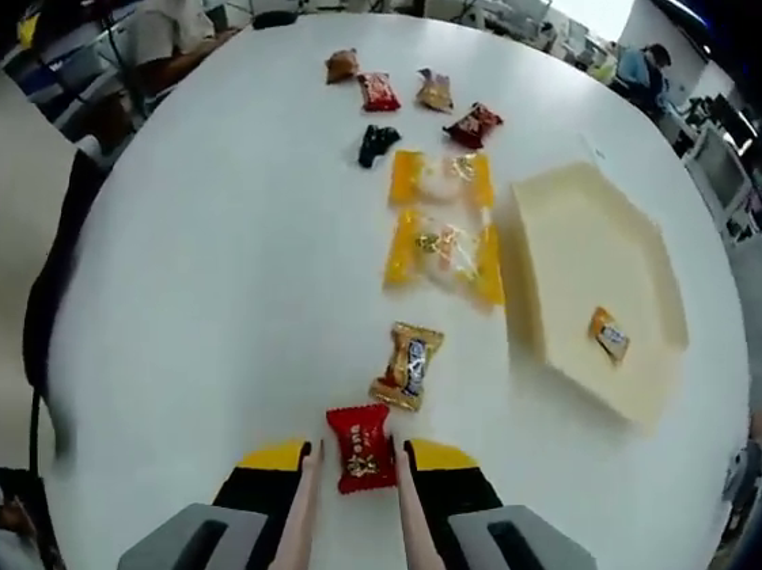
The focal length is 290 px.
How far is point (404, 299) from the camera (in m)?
0.16
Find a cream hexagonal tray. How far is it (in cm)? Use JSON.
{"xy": [594, 251], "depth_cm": 16.9}
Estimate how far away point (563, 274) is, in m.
0.16
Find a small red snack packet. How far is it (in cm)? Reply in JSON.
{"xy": [366, 448], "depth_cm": 12.7}
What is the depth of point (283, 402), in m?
0.14
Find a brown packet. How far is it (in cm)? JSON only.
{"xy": [398, 387], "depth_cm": 14.0}
